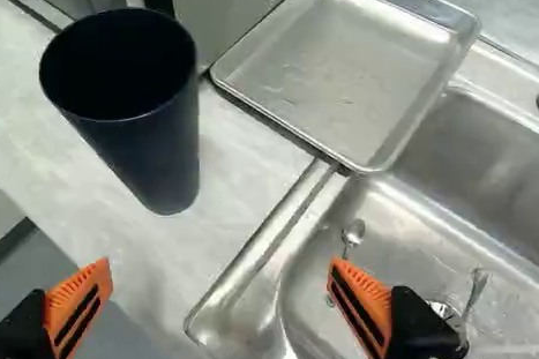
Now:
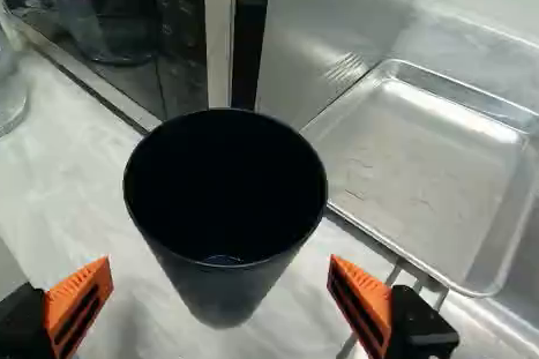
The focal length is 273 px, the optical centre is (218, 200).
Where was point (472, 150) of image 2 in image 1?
[403, 51]
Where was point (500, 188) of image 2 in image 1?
[420, 85]
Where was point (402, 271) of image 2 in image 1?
[319, 161]
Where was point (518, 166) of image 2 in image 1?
[441, 64]
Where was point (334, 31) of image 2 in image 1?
out of view
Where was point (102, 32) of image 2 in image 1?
out of view
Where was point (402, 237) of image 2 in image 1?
[324, 132]
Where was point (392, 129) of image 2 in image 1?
[332, 35]
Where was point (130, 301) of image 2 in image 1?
[94, 200]
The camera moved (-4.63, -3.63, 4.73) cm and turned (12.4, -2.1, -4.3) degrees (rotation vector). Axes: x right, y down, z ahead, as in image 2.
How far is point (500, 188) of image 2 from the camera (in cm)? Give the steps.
Match in image 1: (420, 85)
Lens distortion: too large to triangulate
Depth by eye: about 30.4 cm
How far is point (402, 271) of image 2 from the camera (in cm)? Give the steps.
Match in image 1: (319, 161)
Lens distortion: small
Without the rotation = (319, 161) rotated by (-12.4, 2.1, 4.3) degrees = (331, 228)
Disparity in x = 331 - 402 = -71 px
Pixels from centre = 331 - 218 = 113 px
Depth = (focal length * move right - pixels from centre * move ahead) / disparity = (273 * (-4.63) - 113 * 4.73) / (-71) = (-1263.99 - 534.49) / (-71) = -1798.48 / (-71) = 25.3 cm
